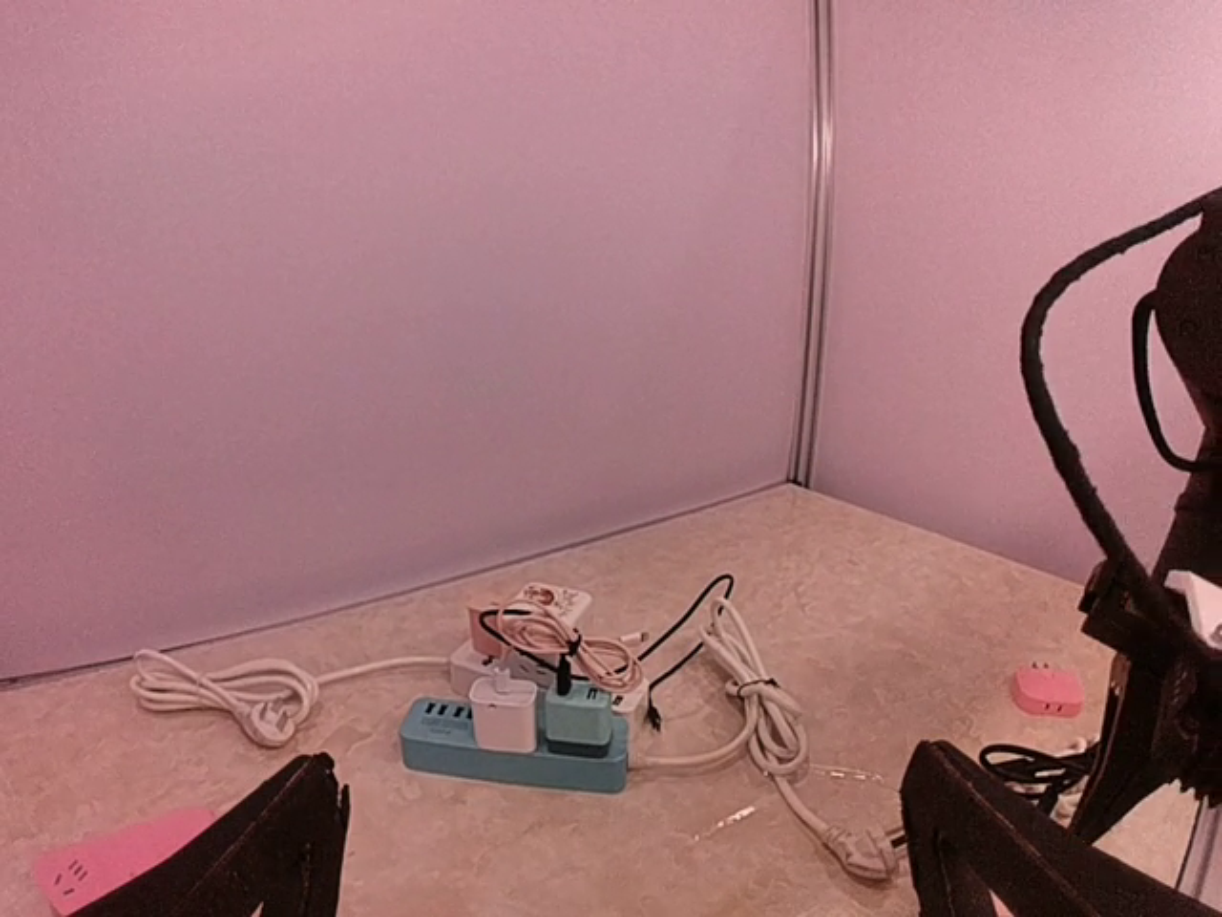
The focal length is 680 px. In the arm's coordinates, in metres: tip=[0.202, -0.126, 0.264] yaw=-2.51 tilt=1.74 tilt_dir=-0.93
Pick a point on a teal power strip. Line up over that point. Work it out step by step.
Teal power strip: at (440, 730)
Going straight down, the gripper lands: below the picture
Offset right in the picture ≈ -0.110 m
Offset up in the picture ≈ 0.283 m
Picture right, in the arm's axes = (cos(yaw), sin(yaw)) = (cos(-2.51), sin(-2.51)) = (-0.807, -0.590)
Picture up, in the arm's axes = (-sin(yaw), cos(yaw)) = (0.590, -0.807)
Move = offset right · picture right + offset up · picture up = -0.110 · (-0.807, -0.590) + 0.283 · (0.590, -0.807) = (0.256, -0.163) m
Target = tip + move = (0.202, -0.126) + (0.256, -0.163) = (0.458, -0.289) m
Length of the move = √(0.256² + (-0.163)²) = 0.303 m
Lined up before the move (within 0.02 m)? 0.303 ≥ 0.02, so no
